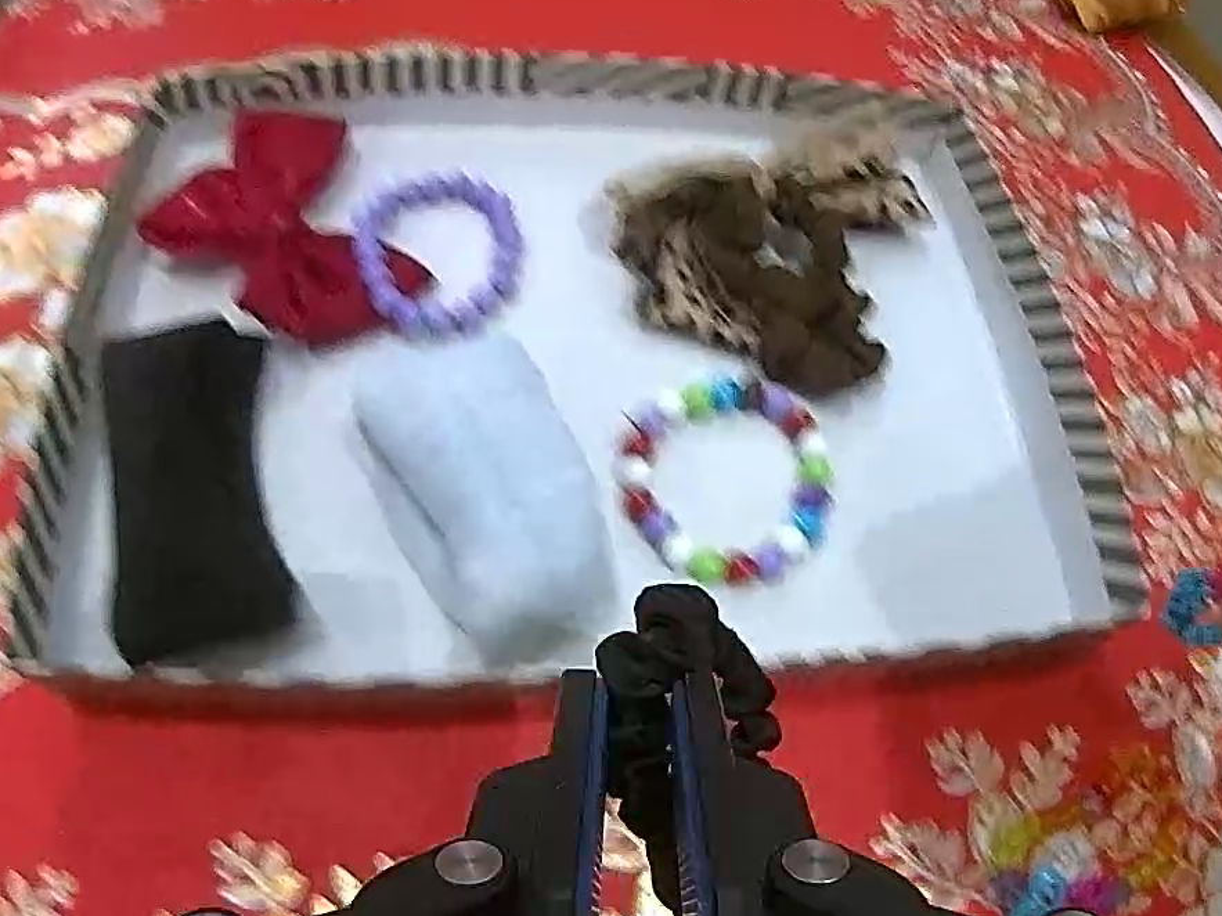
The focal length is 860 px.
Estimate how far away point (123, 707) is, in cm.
20.8
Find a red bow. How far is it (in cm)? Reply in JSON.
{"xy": [265, 215], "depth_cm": 25.8}
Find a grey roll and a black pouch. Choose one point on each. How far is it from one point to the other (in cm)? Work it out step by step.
Grey roll: at (482, 501), depth ≈ 21.1 cm
Black pouch: at (184, 496), depth ≈ 20.3 cm
Gap in the image plane ≈ 8.0 cm
Depth gap = 21.1 − 20.3 = 0.8 cm
Straight-line distance = √(gap in the image plane² + depth gap²) = √(8.0² + 0.8²) = 8.0 cm
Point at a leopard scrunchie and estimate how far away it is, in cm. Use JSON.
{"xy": [767, 244], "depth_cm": 28.7}
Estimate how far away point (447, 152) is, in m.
0.305
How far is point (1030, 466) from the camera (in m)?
0.284
